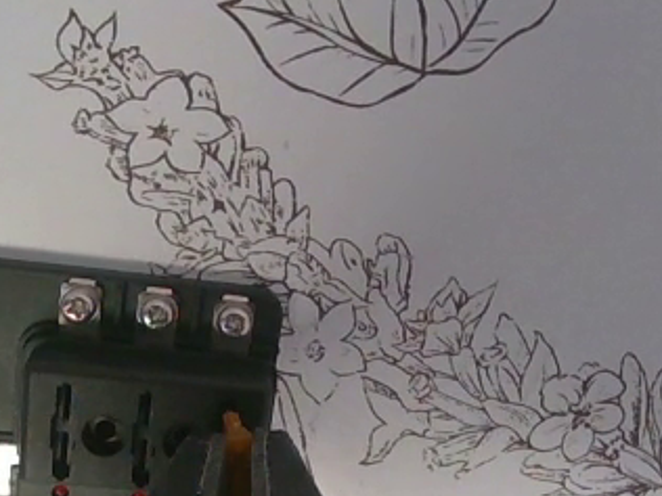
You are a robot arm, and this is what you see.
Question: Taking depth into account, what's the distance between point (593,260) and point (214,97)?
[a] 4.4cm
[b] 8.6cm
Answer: b

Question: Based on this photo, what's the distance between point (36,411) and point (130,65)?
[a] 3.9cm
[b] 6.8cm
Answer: b

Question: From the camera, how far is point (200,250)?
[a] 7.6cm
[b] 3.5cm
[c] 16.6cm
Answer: c

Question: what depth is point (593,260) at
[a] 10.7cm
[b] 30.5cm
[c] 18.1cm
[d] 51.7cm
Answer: c

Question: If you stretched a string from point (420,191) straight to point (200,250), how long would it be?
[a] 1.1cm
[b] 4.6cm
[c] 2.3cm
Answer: b

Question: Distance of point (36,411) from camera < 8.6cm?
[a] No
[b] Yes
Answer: a

